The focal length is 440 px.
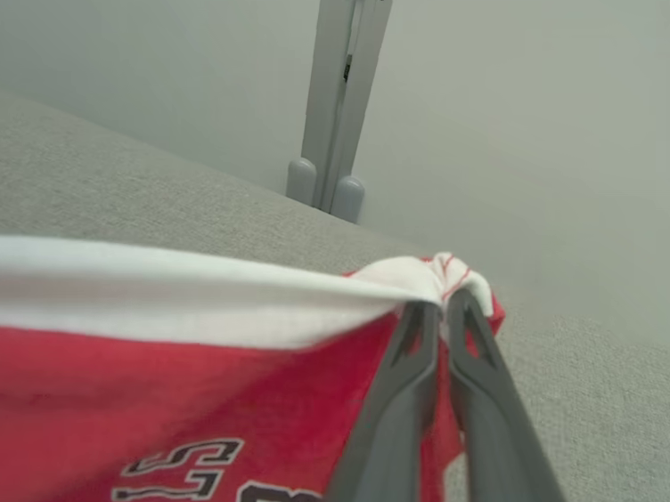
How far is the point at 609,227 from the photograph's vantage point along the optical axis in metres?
0.526

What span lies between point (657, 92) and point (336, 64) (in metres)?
0.374

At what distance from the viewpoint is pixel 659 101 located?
0.427 m

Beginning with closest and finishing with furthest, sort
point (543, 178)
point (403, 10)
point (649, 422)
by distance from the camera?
point (649, 422)
point (403, 10)
point (543, 178)

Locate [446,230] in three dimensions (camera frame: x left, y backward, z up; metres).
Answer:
(-0.162, -0.625, 0.029)

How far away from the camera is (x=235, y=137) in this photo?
0.664m

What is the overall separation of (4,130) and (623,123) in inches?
22.37

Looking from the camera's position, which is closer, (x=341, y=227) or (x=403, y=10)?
(x=341, y=227)

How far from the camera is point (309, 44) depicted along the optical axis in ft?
1.802

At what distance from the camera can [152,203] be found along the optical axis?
0.313 meters

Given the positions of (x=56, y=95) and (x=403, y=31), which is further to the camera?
(x=56, y=95)

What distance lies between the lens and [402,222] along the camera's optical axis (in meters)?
0.647

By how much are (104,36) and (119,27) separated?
32mm

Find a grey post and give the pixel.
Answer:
[343, 77]

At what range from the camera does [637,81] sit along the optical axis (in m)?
0.427

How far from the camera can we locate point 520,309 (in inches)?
12.31

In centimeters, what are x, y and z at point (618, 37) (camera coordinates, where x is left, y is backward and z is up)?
(-29.4, -41.4, 22.6)

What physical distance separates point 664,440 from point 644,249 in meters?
0.377
